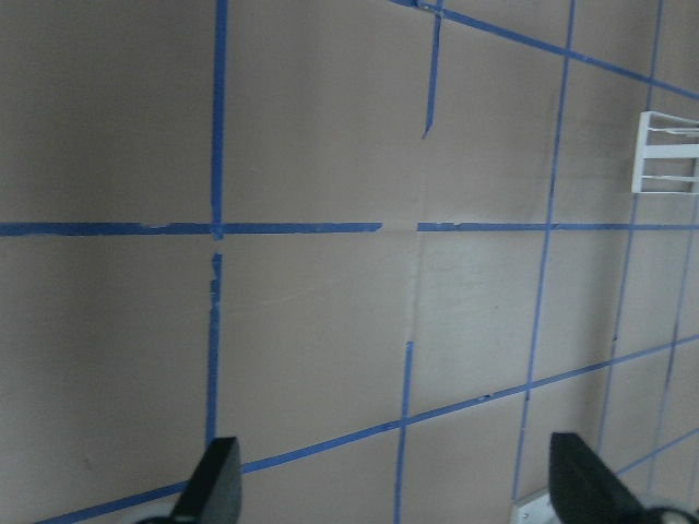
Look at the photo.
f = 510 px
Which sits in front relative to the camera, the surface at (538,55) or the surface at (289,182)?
surface at (289,182)
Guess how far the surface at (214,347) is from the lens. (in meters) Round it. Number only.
0.46
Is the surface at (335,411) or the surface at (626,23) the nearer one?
surface at (335,411)
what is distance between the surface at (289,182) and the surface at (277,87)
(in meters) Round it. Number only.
0.09
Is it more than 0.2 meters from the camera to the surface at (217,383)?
yes
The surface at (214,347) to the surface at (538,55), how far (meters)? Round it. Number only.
0.55
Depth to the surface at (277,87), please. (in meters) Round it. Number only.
0.46
